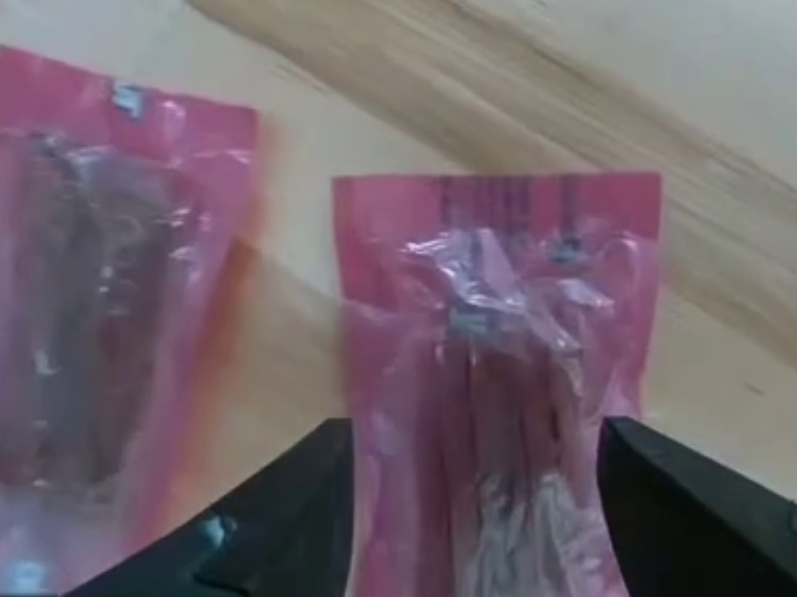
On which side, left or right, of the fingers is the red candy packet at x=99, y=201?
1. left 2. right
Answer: 1
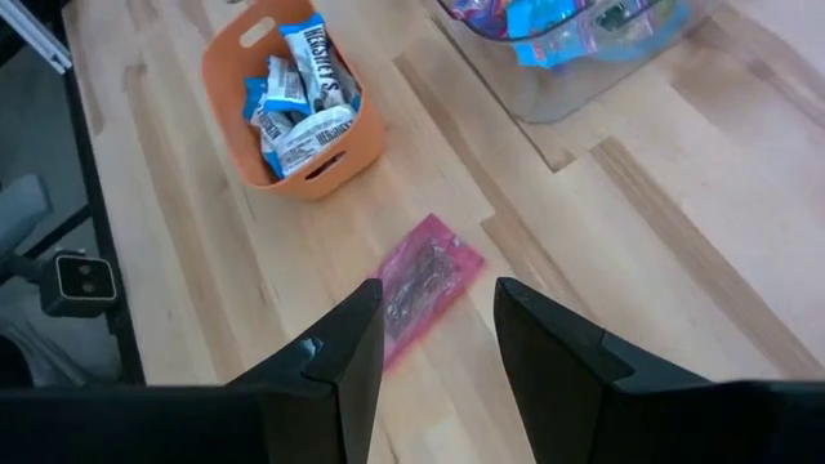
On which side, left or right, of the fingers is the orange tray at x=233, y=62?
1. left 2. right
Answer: 1
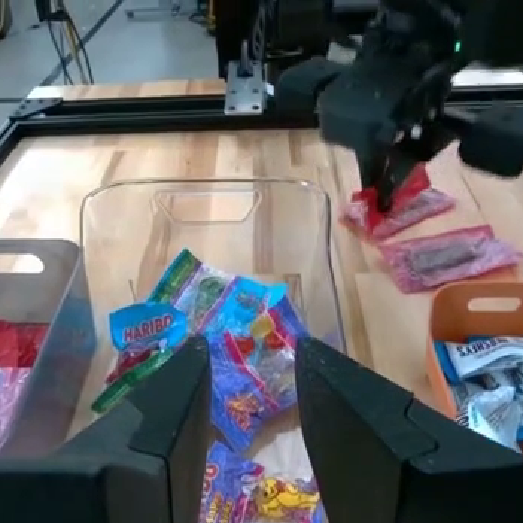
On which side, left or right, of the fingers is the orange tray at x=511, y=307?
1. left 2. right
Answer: 2
